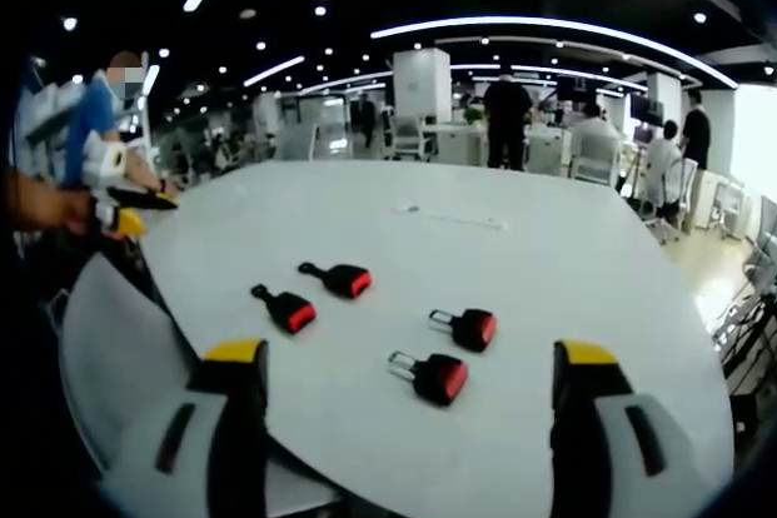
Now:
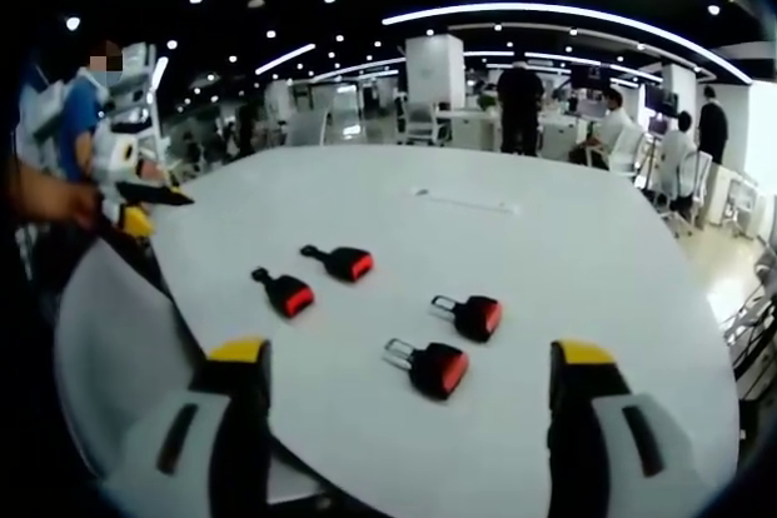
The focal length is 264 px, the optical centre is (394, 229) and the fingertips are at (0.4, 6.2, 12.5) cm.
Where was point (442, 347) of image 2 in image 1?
[442, 357]
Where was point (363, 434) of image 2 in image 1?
[371, 442]
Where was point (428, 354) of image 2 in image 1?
[430, 365]
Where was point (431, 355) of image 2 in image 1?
[432, 366]
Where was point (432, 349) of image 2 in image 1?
[433, 360]
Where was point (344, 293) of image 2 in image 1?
[344, 309]
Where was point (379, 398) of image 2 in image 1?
[385, 407]
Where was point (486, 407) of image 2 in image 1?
[486, 412]
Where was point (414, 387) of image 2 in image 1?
[418, 395]
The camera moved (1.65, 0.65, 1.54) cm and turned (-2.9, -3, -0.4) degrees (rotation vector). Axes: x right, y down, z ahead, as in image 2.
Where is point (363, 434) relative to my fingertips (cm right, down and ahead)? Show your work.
Match in image 1: (371, 442)
Lens distortion: too large to triangulate
Depth by eye ≈ 18.7 cm
Right of the camera ≈ -2.8 cm
Down from the camera ≈ 18.8 cm
From the fingertips = (right, down, depth) − fingertips = (-2.8, 18.8, 18.7) − (0.4, 6.2, 12.5) = (-3.2, 12.6, 6.2) cm
If I closed now, would that point be between the fingertips? no
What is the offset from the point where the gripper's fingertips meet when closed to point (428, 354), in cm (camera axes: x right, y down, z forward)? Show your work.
Match in image 1: (430, 365)
Lens distortion: too large to triangulate
Depth by eye ≈ 23.8 cm
Right of the camera ≈ 3.4 cm
Down from the camera ≈ 12.3 cm
From the fingertips = (right, down, depth) − fingertips = (3.4, 12.3, 23.8) − (0.4, 6.2, 12.5) = (3.0, 6.1, 11.3) cm
If I closed now, would that point be between the fingertips? no
